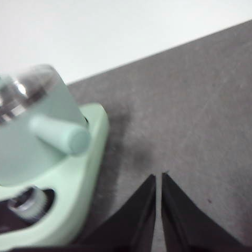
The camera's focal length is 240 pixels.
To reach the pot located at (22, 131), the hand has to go left.
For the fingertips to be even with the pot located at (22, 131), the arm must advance 0.148 m.
